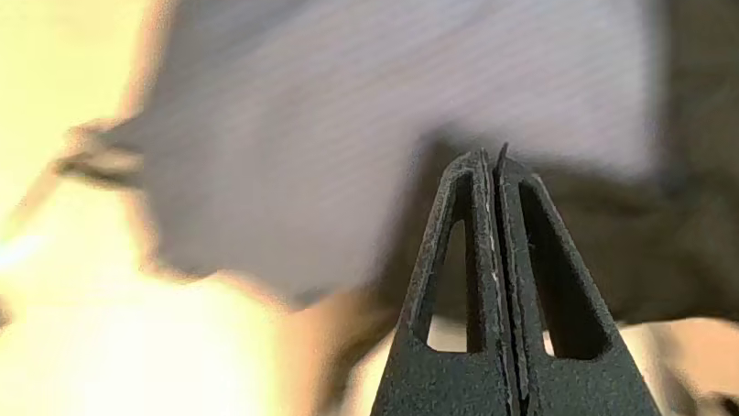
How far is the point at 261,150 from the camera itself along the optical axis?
35.1 centimetres

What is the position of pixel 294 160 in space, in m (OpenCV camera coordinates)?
(-0.042, -0.027, 0.351)

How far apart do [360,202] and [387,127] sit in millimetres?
48

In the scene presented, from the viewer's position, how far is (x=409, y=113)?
1.125 ft

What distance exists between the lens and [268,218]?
36.8 cm

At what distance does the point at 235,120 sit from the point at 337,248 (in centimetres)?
9.8

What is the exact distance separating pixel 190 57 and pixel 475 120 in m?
0.165

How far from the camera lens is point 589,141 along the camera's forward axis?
1.186 feet

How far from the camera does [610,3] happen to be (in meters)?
0.351

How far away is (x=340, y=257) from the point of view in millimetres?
380

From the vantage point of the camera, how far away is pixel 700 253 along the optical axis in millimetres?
383

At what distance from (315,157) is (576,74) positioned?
166 mm

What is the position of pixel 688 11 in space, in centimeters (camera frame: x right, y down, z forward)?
(20.2, -12.5, 35.5)

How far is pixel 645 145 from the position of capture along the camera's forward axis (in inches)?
14.32

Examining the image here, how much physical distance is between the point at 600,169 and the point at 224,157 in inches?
9.01

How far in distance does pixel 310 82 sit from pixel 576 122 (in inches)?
6.42

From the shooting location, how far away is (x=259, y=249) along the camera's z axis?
38.1 centimetres

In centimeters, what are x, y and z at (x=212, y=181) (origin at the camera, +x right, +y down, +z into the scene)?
(-9.1, -1.5, 36.2)
